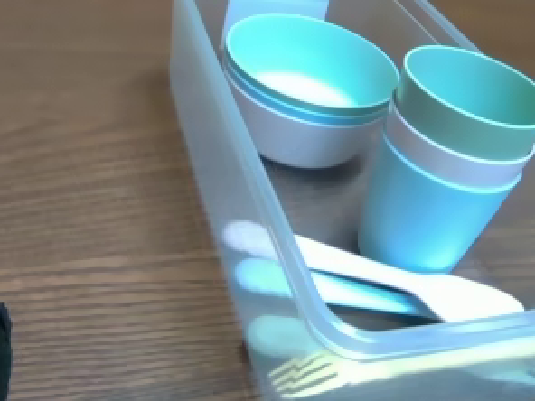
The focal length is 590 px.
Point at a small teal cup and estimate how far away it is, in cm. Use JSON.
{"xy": [427, 215], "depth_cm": 28.8}
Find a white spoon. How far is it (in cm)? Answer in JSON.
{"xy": [463, 300], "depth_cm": 30.4}
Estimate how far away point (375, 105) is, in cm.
35.7
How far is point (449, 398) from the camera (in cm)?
23.6
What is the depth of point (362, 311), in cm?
31.2
